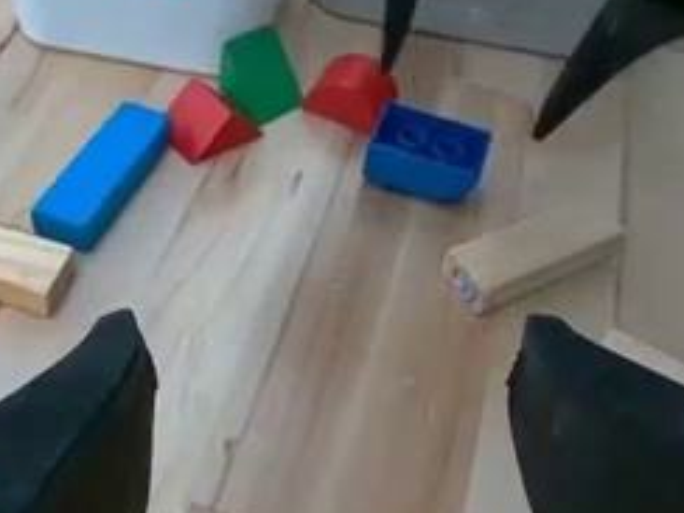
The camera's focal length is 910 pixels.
Planning a pinch grasp: is the green block at pixel (256,82) narrower than the 3 in finger gap?
Answer: Yes
how far away is the green block at pixel (256,82) from the camera in this shot
In inches, please.
Answer: Roughly 16.5 in.
